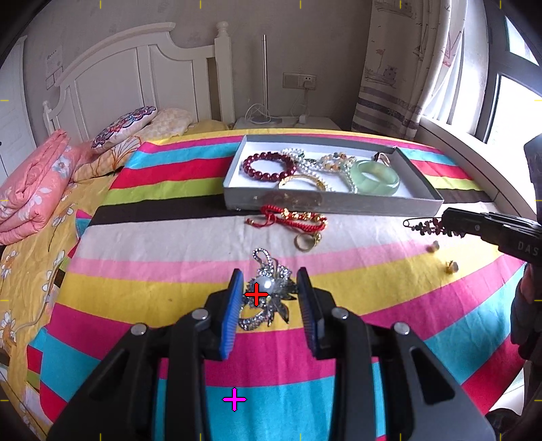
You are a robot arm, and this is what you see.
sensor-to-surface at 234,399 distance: 103 mm
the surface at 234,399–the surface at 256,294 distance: 81 mm
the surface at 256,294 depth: 117 mm
